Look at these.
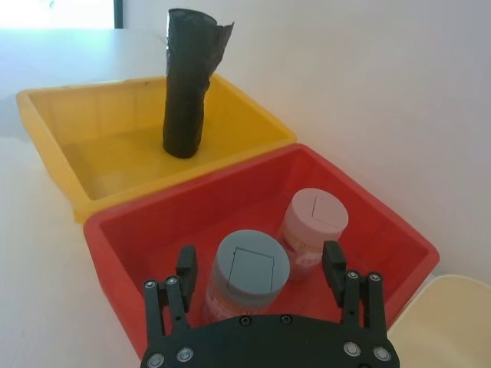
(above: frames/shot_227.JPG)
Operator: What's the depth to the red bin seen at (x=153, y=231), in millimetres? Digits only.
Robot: 249
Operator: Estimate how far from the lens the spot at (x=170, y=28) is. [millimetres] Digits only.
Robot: 281
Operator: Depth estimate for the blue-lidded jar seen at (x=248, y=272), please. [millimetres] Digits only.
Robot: 185
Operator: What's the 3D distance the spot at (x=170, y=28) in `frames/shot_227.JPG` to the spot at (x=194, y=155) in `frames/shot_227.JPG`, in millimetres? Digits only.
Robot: 152
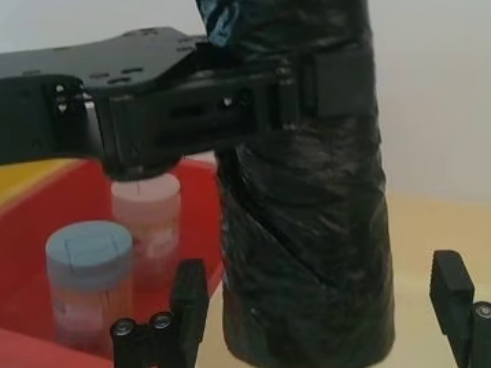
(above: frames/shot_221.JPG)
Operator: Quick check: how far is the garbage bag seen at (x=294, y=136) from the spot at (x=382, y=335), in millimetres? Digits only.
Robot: 80
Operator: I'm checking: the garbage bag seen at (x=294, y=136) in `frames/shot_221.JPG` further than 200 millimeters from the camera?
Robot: no
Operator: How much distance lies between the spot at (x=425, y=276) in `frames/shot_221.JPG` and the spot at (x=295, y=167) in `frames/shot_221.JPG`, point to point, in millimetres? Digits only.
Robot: 317
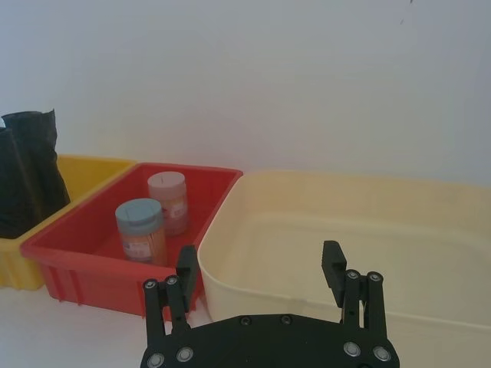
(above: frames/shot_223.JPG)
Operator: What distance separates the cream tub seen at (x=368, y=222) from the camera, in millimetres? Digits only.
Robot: 438
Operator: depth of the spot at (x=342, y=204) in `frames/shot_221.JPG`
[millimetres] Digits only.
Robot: 163
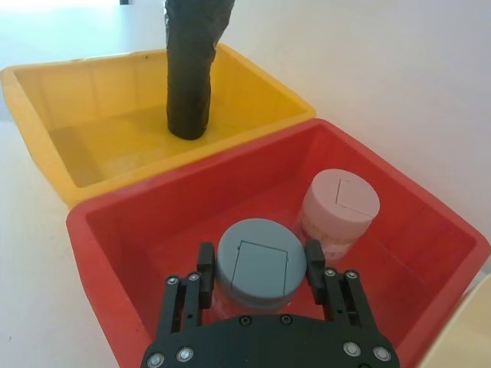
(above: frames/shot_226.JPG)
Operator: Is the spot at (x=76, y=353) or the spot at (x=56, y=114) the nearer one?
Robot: spot at (x=76, y=353)
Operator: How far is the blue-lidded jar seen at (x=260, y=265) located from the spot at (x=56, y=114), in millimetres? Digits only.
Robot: 272
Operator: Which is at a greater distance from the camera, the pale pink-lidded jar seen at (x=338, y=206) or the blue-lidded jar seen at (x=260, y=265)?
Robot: pale pink-lidded jar
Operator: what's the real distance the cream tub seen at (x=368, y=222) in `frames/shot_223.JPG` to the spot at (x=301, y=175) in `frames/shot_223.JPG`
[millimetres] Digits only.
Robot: 120
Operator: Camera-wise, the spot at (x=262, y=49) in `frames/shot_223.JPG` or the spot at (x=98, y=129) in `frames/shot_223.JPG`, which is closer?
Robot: spot at (x=262, y=49) in `frames/shot_223.JPG`
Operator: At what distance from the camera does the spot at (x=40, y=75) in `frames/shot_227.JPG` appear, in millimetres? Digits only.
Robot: 443
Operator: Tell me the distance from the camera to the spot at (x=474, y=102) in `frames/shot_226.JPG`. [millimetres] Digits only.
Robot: 248
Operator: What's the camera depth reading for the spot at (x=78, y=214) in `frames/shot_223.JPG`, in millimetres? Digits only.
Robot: 352
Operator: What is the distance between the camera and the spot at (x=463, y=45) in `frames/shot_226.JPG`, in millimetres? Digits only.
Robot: 240
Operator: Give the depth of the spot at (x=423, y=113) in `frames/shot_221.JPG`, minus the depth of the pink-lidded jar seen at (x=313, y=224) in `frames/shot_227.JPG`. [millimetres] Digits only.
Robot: 219
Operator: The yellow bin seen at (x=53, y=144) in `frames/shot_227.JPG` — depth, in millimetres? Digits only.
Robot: 249
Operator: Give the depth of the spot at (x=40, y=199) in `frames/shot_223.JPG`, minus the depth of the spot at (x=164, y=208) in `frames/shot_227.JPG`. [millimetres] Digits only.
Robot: 182
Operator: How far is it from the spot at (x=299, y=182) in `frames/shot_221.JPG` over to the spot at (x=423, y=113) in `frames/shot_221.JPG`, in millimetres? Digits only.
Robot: 328
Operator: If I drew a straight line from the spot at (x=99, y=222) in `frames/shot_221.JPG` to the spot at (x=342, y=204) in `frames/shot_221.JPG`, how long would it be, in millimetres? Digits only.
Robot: 217
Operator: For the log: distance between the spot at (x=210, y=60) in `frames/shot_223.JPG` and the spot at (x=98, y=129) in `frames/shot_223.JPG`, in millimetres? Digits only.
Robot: 257
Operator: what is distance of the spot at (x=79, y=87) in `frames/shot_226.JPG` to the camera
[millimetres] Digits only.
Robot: 303
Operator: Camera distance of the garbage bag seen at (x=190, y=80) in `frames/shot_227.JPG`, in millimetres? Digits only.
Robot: 306
